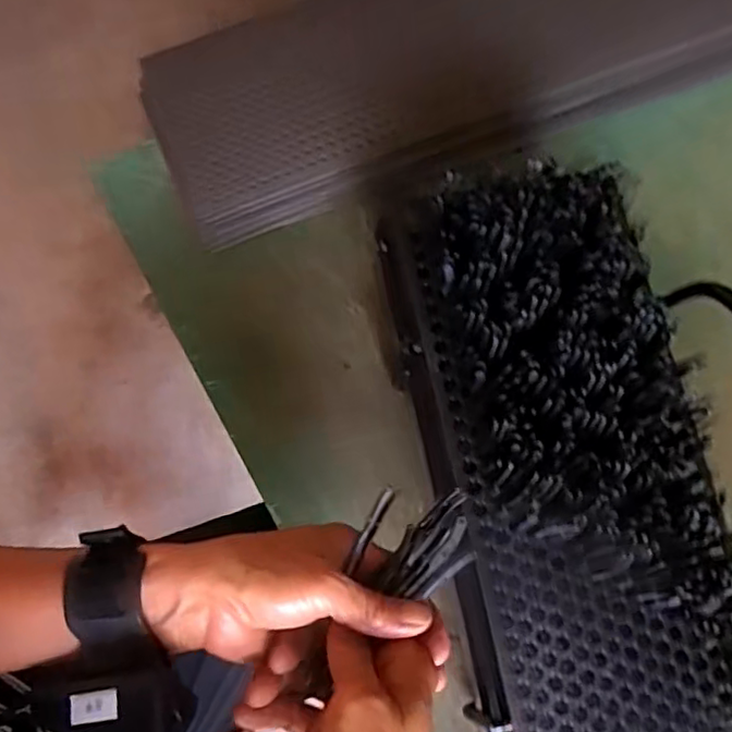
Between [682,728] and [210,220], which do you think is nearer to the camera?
[682,728]

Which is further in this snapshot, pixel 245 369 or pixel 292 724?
pixel 245 369

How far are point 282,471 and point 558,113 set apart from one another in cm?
33.1

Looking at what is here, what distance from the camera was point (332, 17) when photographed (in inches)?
21.65

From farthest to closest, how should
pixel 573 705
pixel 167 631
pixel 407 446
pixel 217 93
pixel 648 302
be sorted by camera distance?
pixel 217 93 → pixel 407 446 → pixel 648 302 → pixel 573 705 → pixel 167 631

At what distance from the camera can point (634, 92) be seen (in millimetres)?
559

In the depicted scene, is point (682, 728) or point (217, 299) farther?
point (217, 299)

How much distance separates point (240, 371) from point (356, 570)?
191mm

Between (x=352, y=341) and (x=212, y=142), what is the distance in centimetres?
18.2

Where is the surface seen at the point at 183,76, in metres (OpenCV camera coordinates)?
(-0.135, -0.204, 0.528)

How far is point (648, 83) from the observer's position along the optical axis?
558 millimetres

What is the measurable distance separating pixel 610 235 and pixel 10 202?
3.348 feet

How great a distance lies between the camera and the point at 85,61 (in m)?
1.206

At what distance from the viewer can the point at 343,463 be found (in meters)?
0.450

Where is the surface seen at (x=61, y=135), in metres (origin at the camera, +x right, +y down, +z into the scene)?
(-0.497, -0.361, 1.145)

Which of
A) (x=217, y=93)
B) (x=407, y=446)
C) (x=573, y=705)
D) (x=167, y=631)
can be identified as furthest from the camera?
(x=217, y=93)

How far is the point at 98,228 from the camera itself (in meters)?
1.086

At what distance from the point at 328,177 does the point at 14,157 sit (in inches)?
34.24

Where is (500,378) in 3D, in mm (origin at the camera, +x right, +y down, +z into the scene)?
(68, 9, 364)

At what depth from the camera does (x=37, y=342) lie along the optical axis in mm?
1078

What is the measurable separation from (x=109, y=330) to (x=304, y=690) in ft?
2.926

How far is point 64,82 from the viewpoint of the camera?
1.194 metres

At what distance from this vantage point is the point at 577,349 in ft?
1.220
